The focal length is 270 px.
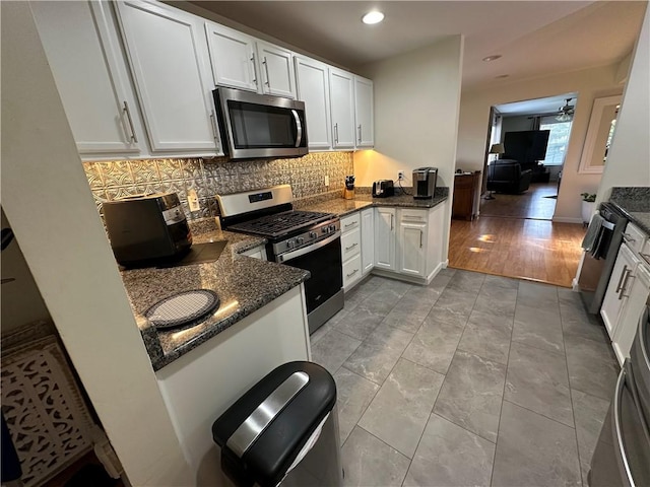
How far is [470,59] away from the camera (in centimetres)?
320

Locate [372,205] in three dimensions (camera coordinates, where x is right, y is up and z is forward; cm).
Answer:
(50, 40, 281)

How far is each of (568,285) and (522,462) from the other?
2.16 meters

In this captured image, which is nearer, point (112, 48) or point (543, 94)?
point (112, 48)

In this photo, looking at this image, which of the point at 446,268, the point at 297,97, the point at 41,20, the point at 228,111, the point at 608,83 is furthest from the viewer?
the point at 608,83

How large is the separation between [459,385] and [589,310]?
54.9 inches

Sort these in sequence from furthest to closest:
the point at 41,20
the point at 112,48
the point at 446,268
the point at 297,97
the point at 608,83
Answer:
1. the point at 608,83
2. the point at 446,268
3. the point at 297,97
4. the point at 112,48
5. the point at 41,20

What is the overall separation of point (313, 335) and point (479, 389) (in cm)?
118

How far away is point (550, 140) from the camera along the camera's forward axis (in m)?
9.66

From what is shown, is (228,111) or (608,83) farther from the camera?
(608,83)

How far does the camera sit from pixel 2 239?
0.43m

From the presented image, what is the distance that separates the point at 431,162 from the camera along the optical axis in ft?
9.40

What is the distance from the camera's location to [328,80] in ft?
7.86

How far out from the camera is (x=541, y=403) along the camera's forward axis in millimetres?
1478

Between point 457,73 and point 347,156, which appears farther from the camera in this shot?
point 347,156

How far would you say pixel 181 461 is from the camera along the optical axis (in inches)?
29.6

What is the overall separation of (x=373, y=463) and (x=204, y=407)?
2.89 feet

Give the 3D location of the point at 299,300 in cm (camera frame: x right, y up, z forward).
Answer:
(-11, -25, 115)

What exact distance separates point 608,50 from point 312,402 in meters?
5.26

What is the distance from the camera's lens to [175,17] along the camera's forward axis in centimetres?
142

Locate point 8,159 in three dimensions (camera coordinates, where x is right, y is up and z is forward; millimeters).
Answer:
(-477, 126, 403)

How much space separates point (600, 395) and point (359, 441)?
140 cm

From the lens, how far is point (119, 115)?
1.28 meters
